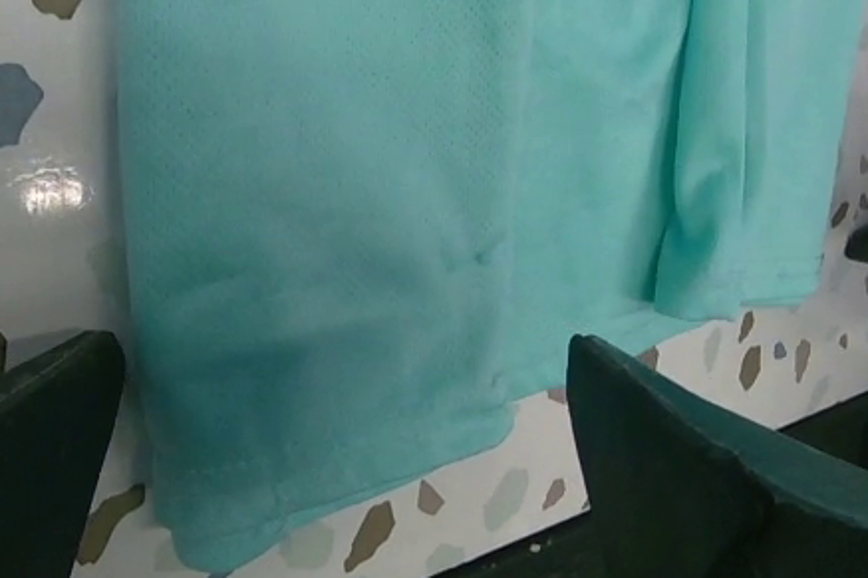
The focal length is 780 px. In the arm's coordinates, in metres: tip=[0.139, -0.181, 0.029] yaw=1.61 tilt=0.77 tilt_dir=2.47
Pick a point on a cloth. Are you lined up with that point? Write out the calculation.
Cloth: at (491, 18)
Going straight down, the gripper lands at: (300, 324)
Offset right in the picture ≈ 0.058 m
Offset up in the picture ≈ 0.061 m
Picture right, in the arm's axes = (cos(yaw), sin(yaw)) = (cos(1.61), sin(1.61)) = (-0.039, 0.999)
Picture up, in the arm's axes = (-sin(yaw), cos(yaw)) = (-0.999, -0.039)
Move = offset right × picture right + offset up × picture up = 0.058 × (-0.039, 0.999) + 0.061 × (-0.999, -0.039) = (-0.063, 0.056) m
New position = tip + move = (0.139, -0.181) + (-0.063, 0.056) = (0.076, -0.125) m
Length of the move = √((-0.063)² + 0.056²) = 0.084 m
Lined up (within 0.02 m)? 0.084 ≥ 0.02, so no
